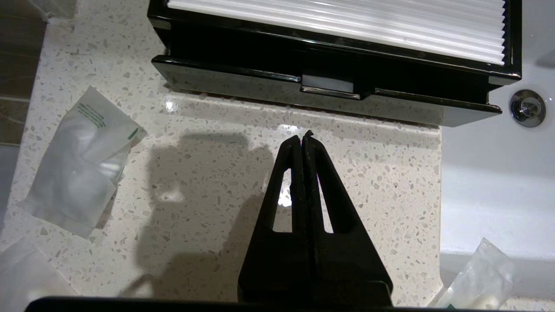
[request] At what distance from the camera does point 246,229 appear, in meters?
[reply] That's 0.203 meters.
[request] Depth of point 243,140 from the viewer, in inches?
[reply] Maybe 8.3 inches.
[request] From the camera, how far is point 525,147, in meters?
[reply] Depth: 0.392 meters.
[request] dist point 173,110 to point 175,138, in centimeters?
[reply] Just about 2.2 centimeters.
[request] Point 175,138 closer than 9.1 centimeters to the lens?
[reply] No
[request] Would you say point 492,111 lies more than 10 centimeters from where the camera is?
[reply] Yes
